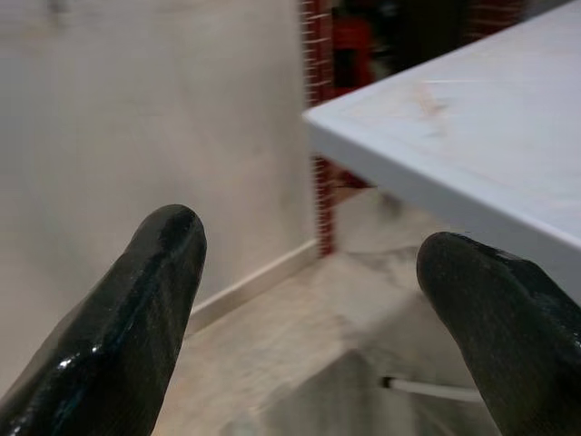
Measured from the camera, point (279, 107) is 88.8 cm away.
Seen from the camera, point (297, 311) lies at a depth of 107.0 cm.
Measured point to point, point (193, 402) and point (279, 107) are 74.6 cm apart.
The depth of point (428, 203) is 33.4 cm.
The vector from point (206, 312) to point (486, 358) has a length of 103.1 cm.
